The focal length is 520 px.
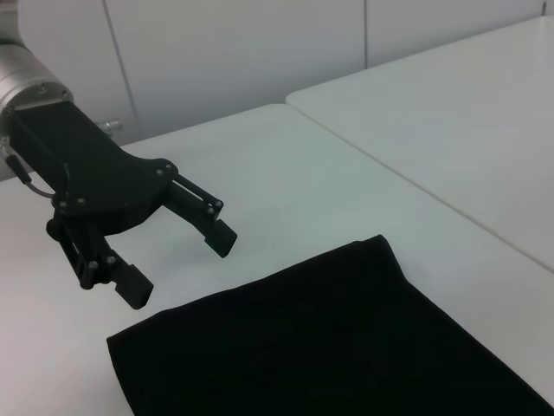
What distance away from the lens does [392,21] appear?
901mm

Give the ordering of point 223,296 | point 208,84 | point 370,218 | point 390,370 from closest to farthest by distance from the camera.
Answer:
point 390,370
point 223,296
point 370,218
point 208,84

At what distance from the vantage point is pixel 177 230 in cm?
54.8

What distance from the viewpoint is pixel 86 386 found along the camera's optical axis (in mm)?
390

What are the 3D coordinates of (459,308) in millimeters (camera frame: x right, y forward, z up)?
(139, 416, -78)

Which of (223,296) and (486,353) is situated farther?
(223,296)

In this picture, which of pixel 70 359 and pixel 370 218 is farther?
pixel 370 218

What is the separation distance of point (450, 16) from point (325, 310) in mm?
723

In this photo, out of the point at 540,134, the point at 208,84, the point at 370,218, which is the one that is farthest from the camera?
the point at 208,84

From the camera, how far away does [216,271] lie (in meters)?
0.48

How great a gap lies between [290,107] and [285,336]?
18.31 inches

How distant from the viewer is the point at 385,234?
50.6 centimetres

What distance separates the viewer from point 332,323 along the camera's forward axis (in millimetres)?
412

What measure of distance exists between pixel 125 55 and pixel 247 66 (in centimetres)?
18.6

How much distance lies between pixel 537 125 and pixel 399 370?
0.43m

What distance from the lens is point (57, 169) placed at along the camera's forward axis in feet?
1.11

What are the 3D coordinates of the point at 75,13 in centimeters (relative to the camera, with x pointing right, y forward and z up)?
(-27.1, 69.6, 25.8)

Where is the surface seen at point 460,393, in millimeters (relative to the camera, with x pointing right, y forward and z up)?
(118, 351, -121)

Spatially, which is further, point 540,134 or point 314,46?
point 314,46

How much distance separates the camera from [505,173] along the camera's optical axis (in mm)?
572

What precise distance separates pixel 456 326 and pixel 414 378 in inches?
2.40

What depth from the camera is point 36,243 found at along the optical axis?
1.828 ft

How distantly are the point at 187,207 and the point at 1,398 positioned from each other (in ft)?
0.64
